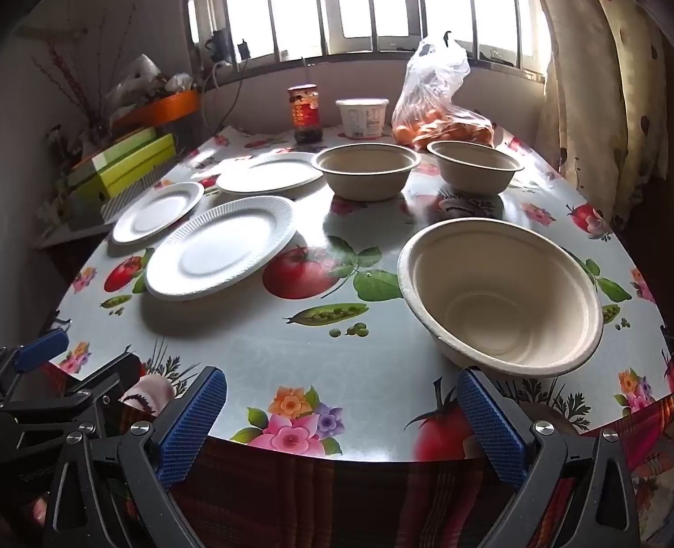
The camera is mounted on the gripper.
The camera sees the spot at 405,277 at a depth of 14 cm.
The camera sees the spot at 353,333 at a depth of 18 cm.
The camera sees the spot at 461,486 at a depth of 10 cm.
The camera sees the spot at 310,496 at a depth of 11 cm.
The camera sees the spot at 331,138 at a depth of 59 cm.
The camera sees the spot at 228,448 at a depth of 12 cm.
